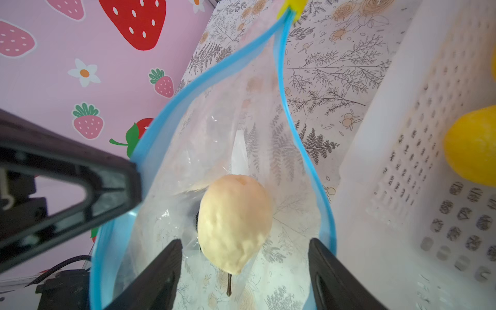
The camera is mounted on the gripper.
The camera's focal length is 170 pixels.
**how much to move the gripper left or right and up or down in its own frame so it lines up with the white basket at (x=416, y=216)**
Right by 14.5 centimetres, down by 2.5 centimetres

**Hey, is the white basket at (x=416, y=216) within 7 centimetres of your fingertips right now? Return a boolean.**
False

